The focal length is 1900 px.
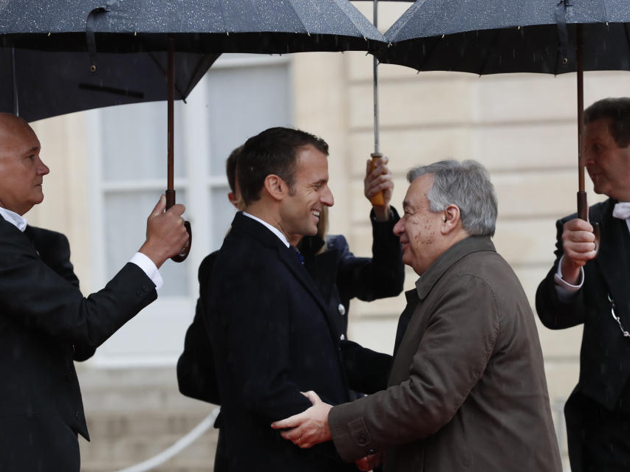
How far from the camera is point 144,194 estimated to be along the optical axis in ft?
53.2

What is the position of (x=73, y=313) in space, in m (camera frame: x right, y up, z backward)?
(-0.72, -0.23, -5.66)

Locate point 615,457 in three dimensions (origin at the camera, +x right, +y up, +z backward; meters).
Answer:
(1.12, -0.83, -7.07)

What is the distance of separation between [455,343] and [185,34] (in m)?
1.26

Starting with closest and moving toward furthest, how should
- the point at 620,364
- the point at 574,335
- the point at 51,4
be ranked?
the point at 51,4
the point at 620,364
the point at 574,335

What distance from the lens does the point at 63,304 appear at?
18.6ft

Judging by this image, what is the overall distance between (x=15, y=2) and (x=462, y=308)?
1.59 metres

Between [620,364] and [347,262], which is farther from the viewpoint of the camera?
[347,262]

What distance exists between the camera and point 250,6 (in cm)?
550

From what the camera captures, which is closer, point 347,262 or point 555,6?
point 555,6

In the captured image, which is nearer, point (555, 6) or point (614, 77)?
point (555, 6)

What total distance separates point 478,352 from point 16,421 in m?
1.46

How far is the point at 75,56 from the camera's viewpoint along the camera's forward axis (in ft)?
26.5

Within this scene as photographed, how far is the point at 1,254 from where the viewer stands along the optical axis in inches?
224

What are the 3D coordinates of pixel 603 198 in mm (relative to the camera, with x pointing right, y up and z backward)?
(2071, 273, -13631)

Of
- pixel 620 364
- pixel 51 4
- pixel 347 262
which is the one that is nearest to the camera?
pixel 51 4

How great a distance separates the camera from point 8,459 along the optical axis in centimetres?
584

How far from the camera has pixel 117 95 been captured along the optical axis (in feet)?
27.2

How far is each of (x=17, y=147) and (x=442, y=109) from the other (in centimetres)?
859

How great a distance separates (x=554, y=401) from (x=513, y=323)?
8574 mm

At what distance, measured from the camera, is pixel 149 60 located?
326 inches

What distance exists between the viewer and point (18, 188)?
6138 mm

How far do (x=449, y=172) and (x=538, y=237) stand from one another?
27.4 ft
